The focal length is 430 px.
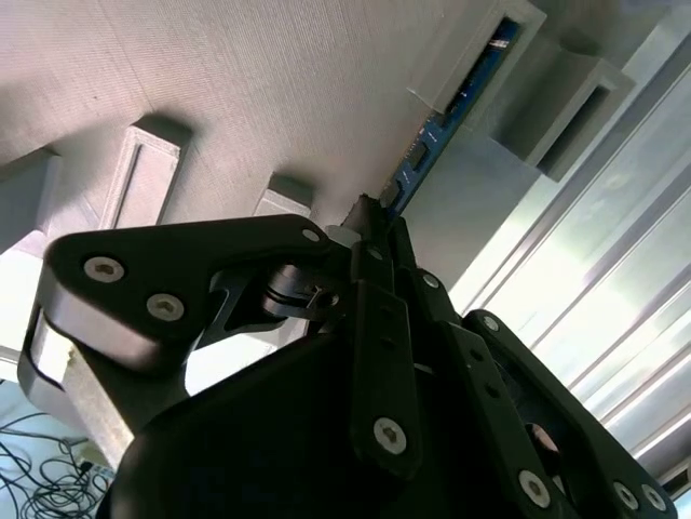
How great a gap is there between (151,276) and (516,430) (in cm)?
7.3

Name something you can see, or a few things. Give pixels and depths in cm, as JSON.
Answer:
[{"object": "tray", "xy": [239, 76], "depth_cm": 13.9}, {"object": "table slats", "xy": [605, 271], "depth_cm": 19.3}]

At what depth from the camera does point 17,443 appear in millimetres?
1295

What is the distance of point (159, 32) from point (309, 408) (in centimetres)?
12.3

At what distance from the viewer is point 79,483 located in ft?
4.58

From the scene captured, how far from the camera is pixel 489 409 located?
80 mm

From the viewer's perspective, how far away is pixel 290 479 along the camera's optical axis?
61 mm

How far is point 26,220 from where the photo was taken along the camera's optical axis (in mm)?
151

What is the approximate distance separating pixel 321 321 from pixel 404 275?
0.03 metres

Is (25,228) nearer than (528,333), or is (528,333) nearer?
(25,228)

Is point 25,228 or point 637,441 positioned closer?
point 25,228

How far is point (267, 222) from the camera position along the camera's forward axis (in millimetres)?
112

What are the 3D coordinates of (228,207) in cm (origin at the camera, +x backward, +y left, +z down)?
(-16.2, 4.4, -1.9)

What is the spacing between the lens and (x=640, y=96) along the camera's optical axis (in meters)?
0.15

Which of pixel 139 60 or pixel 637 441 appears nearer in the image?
pixel 139 60

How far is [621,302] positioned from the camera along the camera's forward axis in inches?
7.98

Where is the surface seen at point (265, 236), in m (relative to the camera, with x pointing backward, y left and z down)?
(-0.106, 0.020, -0.005)

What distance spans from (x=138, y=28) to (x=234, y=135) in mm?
42
